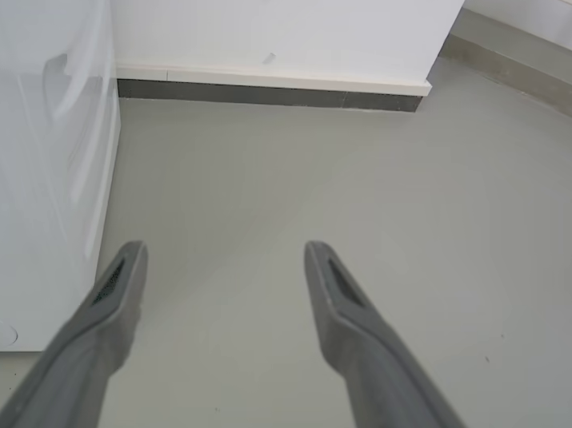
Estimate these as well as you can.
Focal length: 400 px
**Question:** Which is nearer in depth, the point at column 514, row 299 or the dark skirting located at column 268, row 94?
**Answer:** The point at column 514, row 299

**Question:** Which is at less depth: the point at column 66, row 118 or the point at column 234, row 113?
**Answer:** The point at column 66, row 118

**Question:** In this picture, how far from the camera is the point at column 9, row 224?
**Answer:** 25.4 cm

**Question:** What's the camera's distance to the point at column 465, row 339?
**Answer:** 58.8 cm

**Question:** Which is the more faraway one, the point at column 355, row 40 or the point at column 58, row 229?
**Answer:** The point at column 355, row 40

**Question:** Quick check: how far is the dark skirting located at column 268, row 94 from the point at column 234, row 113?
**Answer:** 8.8 cm

